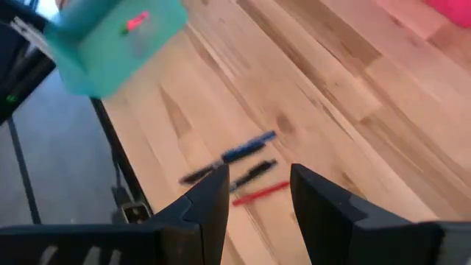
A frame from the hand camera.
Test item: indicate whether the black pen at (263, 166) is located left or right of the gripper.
right
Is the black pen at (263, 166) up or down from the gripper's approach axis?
Down.
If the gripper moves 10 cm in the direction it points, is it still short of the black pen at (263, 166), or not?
Yes.
